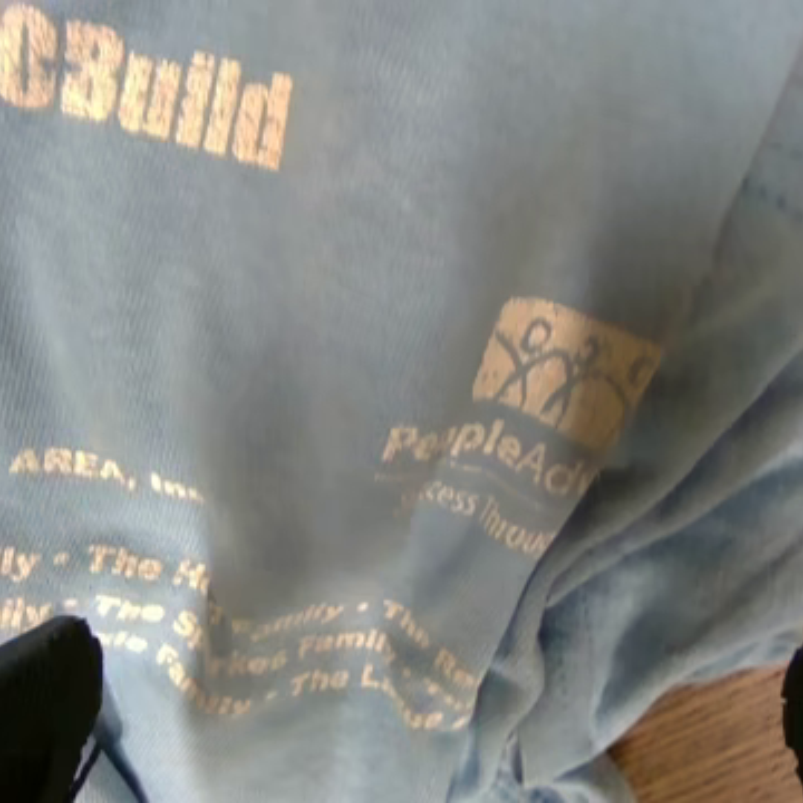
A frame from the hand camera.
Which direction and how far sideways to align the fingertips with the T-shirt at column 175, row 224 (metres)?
0.040 metres to the left
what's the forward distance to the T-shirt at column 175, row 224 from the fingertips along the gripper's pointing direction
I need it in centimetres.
3.9 centimetres
